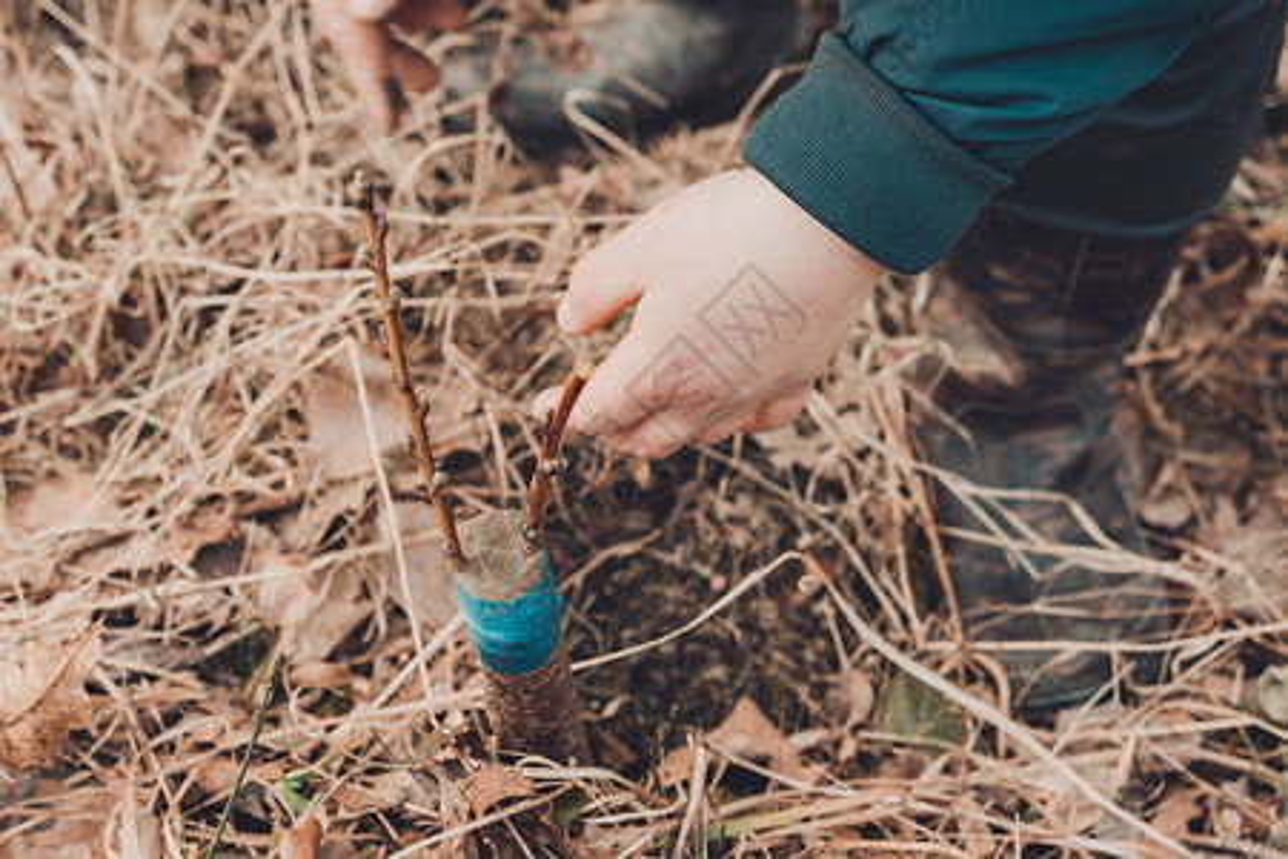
[request] Can you tell how far the ribbed cuff is from the camera (cm)? Answer in a sentence.
[reply] The distance from the camera to the ribbed cuff comes out to 55.8 cm.
[request] how far away is the blue grafting tape located at 516,625 from the grafted scion twig located at 399,365
I need it in cm. Answer in a sentence.
[reply] The segment joining the grafted scion twig located at 399,365 and the blue grafting tape located at 516,625 has a length of 11.1 cm.
[request] the depth at point 198,58 (cm)? Answer in a sentence.
[reply] Seen from the camera, point 198,58 lies at a depth of 102.0 cm.
